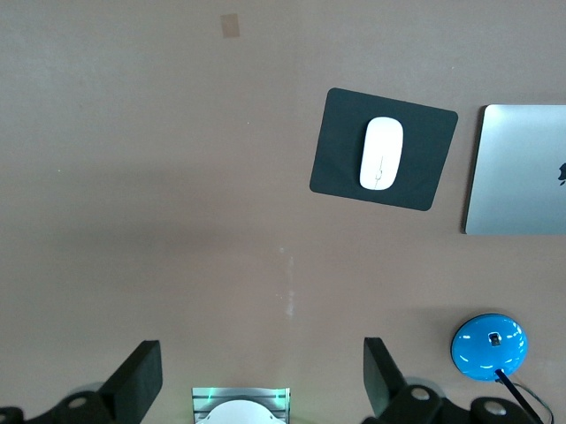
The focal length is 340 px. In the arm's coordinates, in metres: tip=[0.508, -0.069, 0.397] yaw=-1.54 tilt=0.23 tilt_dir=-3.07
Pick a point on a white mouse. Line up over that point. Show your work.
White mouse: pixel (384, 134)
Going straight down, the gripper lands at: (276, 175)
Gap right in the image ≈ 0.166 m
Gap up in the image ≈ 0.062 m
Image right, in the arm's axes = (cos(yaw), sin(yaw)) = (cos(-1.54), sin(-1.54)) = (0.031, -1.000)
Image up, in the arm's axes = (-sin(yaw), cos(yaw)) = (1.000, 0.031)
Move = gap right · image right + gap up · image up = 0.166 · (0.031, -1.000) + 0.062 · (1.000, 0.031) = (0.067, -0.164) m
Goal = tip + move = (0.508, -0.069) + (0.067, -0.164) = (0.575, -0.233) m
Length of the move = √(0.067² + (-0.164)²) = 0.177 m
Lined up to begin with (within 0.02 m)? 0.177 ≥ 0.02, so no
